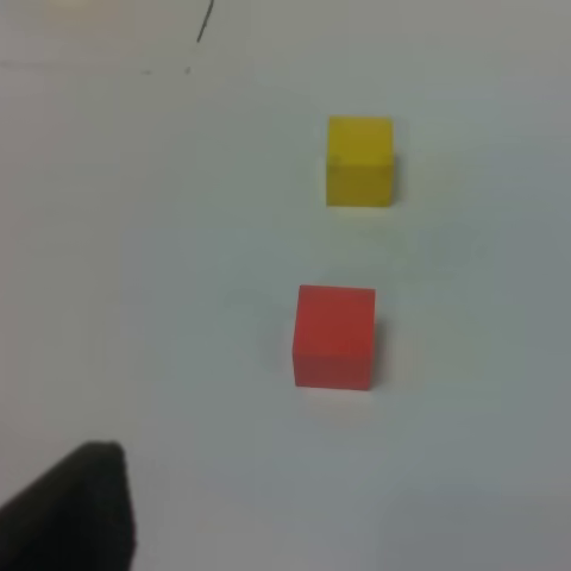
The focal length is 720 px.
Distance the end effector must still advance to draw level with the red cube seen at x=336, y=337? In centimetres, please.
22.5 centimeters
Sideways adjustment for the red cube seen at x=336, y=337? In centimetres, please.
left 0.3 centimeters
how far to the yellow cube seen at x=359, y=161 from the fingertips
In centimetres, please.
32.7 centimeters
